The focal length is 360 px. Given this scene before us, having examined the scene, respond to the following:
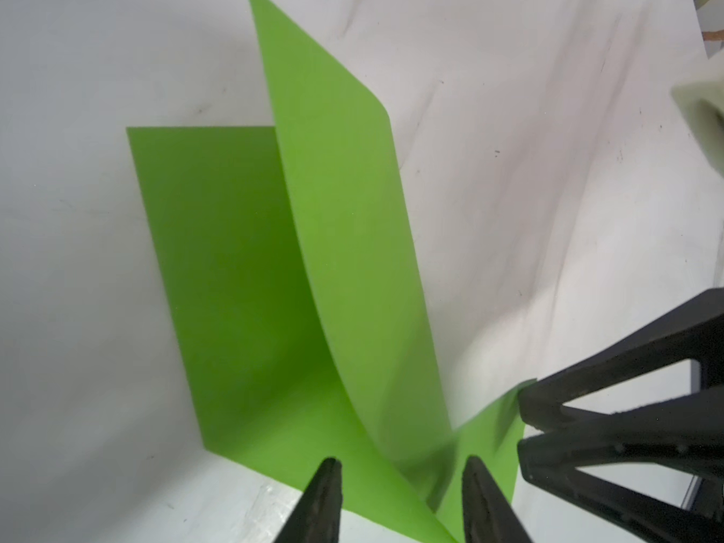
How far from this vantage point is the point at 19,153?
11.0cm

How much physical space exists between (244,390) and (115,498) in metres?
0.04

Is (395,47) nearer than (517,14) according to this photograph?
Yes

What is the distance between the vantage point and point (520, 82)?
0.684ft

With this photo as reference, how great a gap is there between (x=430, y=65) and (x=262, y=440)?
0.17m

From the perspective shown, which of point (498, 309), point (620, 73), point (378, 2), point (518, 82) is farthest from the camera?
point (620, 73)

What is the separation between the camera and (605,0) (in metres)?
0.26

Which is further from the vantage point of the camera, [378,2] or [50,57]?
[378,2]

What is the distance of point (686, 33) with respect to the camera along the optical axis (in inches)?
13.38

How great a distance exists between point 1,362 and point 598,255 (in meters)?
0.29

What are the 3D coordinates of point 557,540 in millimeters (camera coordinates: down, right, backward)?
(147, 115, -197)

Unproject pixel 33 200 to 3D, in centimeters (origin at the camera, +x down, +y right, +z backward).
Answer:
(-1.8, -8.9, -11.0)

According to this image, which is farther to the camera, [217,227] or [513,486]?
[513,486]

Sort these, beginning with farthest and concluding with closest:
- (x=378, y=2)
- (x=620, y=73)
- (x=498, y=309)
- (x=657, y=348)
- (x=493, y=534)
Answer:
(x=620, y=73) → (x=498, y=309) → (x=378, y=2) → (x=657, y=348) → (x=493, y=534)

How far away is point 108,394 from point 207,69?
0.10m

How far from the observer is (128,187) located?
12.0 centimetres

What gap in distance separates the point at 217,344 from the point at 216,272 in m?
0.02

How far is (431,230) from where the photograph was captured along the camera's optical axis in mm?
170

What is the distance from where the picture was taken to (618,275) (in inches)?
9.62

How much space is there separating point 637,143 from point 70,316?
364 mm

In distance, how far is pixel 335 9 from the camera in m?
0.16

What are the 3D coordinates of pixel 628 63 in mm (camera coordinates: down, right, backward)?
(-161, 220, -274)

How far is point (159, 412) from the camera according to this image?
120mm
